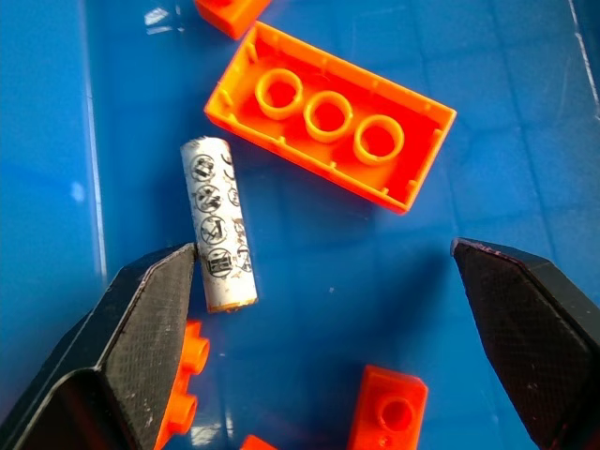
### i need the depth for the battery @ (x=217, y=224)
Report lengths in centimeters. Just the number.
9.8

### Range to the long orange brick @ (x=330, y=114)? Report lengths in centimeters. Just the number.
10.2

### How far is the long orange brick @ (x=330, y=114) to the battery @ (x=217, y=224)? Report lengths in centimeters. Just the number.
4.3

### What distance is the surface at (x=505, y=214) from the camera at? Report lengths in centimeters. Just the number.
10.8

### depth from camera for the surface at (x=296, y=200)
Report lengths in centimeters. Just the number.
10.9

### camera to the surface at (x=123, y=389) distance pls
Report lengths in centimeters. Just the number.
6.1

